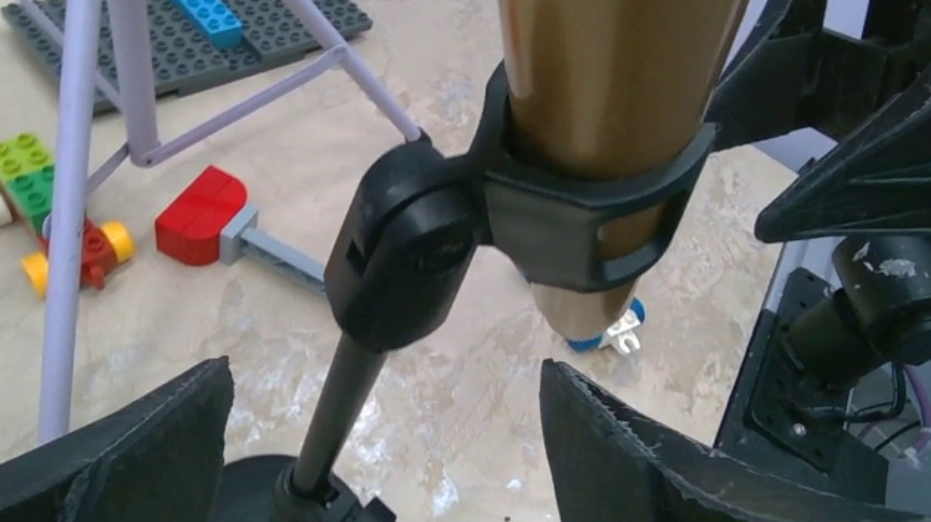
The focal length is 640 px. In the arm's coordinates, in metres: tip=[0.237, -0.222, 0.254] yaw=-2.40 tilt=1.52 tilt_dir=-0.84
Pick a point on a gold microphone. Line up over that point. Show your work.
Gold microphone: pixel (617, 27)
Spot straight below the gripper: (384, 373)
Error right in the picture ~ 0.011 m
Error up in the picture ~ 0.001 m
Picture right, in the arm's axes = (cos(yaw), sin(yaw)) = (cos(-2.40), sin(-2.40)) = (-0.737, -0.675)
Picture up, in the arm's axes = (-sin(yaw), cos(yaw)) = (0.675, -0.737)
Move = error right * picture right + error up * picture up = 0.011 * (-0.737, -0.675) + 0.001 * (0.675, -0.737) = (-0.007, -0.008) m
New position = tip + move = (0.237, -0.222) + (-0.007, -0.008) = (0.230, -0.230) m
Length of the move = sqrt((-0.007)**2 + (-0.008)**2) = 0.011 m
Lined up already (within 0.02 m)? 0.011 < 0.02, so yes
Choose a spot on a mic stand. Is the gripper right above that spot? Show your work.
Mic stand: pixel (400, 246)
Spot straight below the gripper: (384, 373)
Error right in the picture ~ -0.008 m, ignoring height (the point only appears right of the landing spot because of the viewpoint)
Error up in the picture ~ -0.006 m, ignoring height (the point only appears above the landing spot because of the viewpoint)
Picture right, in the arm's axes = (cos(yaw), sin(yaw)) = (cos(-2.40), sin(-2.40)) = (-0.737, -0.675)
Picture up, in the arm's axes = (-sin(yaw), cos(yaw)) = (0.675, -0.737)
Move = error right * picture right + error up * picture up = -0.008 * (-0.737, -0.675) + (-0.006) * (0.675, -0.737) = (0.002, 0.010) m
New position = tip + move = (0.237, -0.222) + (0.002, 0.010) = (0.239, -0.212) m
Length of the move = sqrt(0.002**2 + 0.010**2) = 0.010 m
Lined up (within 0.02 m)? 0.010 < 0.02, so yes
